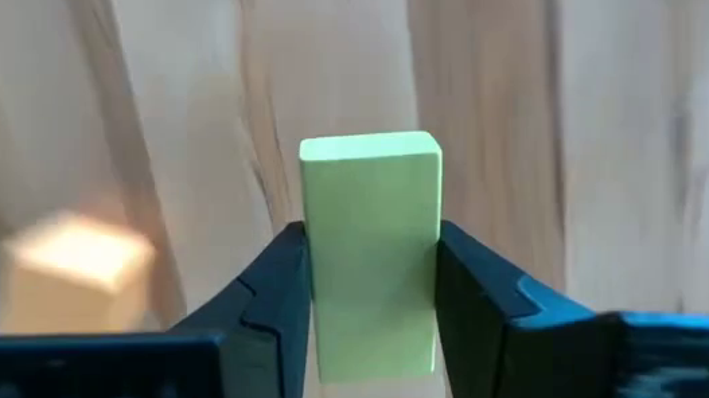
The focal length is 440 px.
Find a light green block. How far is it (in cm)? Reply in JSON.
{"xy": [371, 174], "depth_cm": 8.9}
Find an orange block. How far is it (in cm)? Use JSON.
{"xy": [78, 268], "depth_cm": 13.2}
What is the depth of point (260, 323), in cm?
6.3
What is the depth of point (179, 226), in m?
0.151
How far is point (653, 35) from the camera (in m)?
0.130
